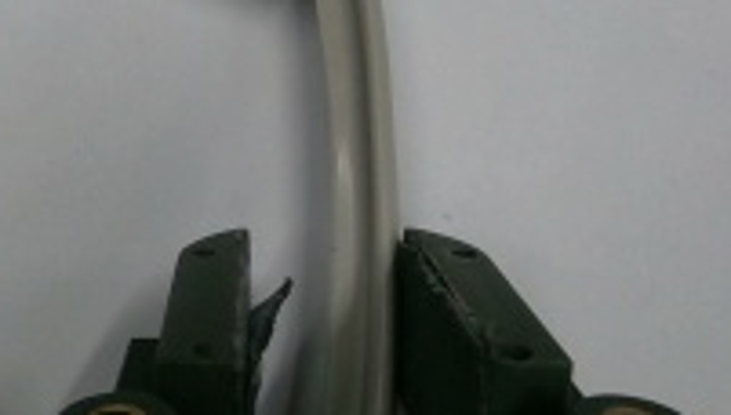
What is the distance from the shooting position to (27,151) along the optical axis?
12.4 centimetres

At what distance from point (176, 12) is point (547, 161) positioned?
0.223ft

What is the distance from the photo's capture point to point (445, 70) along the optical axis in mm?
140

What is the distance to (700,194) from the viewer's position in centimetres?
13.7

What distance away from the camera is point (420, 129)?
0.135 metres

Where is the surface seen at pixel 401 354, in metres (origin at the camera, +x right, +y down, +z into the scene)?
(0.004, 0.018, 0.095)

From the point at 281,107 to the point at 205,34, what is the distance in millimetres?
20

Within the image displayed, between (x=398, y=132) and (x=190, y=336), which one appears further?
(x=398, y=132)

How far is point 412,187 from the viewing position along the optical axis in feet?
0.428

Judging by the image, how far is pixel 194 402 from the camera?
2.73 inches

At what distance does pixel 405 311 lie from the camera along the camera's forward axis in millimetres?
95

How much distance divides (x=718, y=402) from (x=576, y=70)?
0.192 feet

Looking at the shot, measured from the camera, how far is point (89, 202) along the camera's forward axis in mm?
122

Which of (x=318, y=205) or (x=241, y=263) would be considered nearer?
(x=241, y=263)

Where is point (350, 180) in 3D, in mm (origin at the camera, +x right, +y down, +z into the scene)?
(-2, -3, 104)

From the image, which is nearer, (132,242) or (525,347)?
(525,347)
